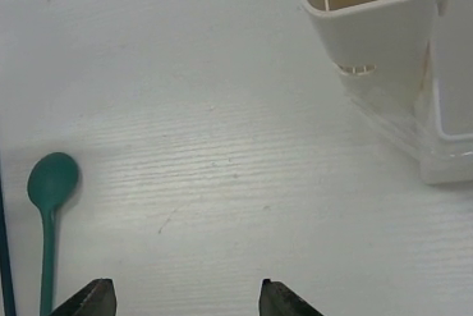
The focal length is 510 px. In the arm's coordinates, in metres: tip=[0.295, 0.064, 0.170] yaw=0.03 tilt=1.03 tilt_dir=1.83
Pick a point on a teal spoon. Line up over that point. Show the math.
Teal spoon: pixel (54, 177)
Where the gripper would land: (289, 288)
Offset right in the image ≈ -0.169 m
Offset up in the image ≈ 0.083 m
Image right, in the arm's axes = (cos(yaw), sin(yaw)) = (cos(0.03), sin(0.03)) = (1.000, 0.030)
Image up, in the arm's axes = (-sin(yaw), cos(yaw)) = (-0.030, 1.000)
Move = offset right · image right + offset up · image up = -0.169 · (1.000, 0.030) + 0.083 · (-0.030, 1.000) = (-0.171, 0.078) m
Goal = tip + move = (0.295, 0.064) + (-0.171, 0.078) = (0.124, 0.142) m
Length of the move = √((-0.171)² + 0.078²) = 0.188 m
Lined up to begin with (within 0.02 m)? 0.188 ≥ 0.02, so no
